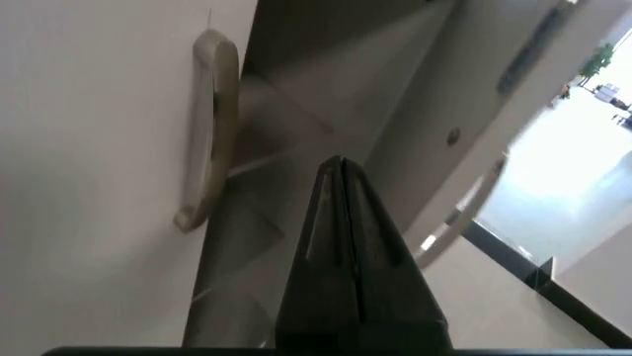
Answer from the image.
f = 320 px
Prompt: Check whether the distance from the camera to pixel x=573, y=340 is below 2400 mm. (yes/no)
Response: yes

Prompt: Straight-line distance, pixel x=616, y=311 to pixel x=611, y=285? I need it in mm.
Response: 91 mm

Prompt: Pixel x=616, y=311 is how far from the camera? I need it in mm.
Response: 994 mm

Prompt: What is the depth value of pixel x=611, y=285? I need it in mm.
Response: 982 mm

